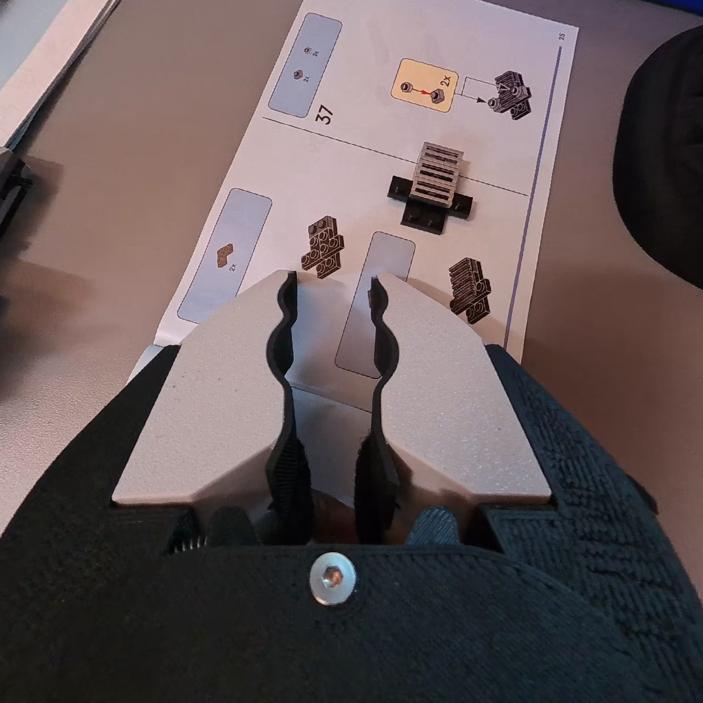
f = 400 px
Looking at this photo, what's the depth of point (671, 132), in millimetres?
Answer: Around 149mm.
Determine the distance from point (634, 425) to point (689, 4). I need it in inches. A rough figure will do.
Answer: It comes to 8in.
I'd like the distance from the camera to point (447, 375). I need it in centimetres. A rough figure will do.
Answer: Somewhere near 9cm.
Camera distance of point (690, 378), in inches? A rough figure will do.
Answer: About 6in from the camera.
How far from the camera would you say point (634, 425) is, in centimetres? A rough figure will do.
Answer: That's 15cm.
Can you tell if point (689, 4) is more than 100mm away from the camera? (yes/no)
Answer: yes
